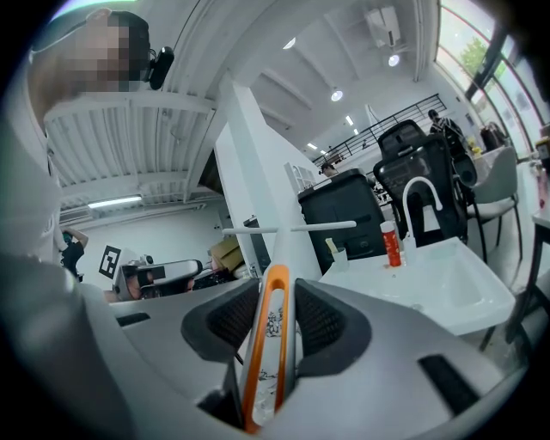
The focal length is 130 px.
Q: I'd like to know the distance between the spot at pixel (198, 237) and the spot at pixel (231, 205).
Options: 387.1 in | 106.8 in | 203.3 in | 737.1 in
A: 106.8 in
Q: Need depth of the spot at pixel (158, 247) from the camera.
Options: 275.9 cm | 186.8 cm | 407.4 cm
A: 275.9 cm
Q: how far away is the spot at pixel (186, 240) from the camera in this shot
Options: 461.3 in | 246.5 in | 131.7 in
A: 131.7 in
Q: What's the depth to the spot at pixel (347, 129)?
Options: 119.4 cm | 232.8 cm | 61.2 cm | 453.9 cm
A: 453.9 cm
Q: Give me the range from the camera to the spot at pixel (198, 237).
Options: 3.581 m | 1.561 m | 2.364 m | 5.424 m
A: 3.581 m
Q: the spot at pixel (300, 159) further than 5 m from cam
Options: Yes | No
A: No
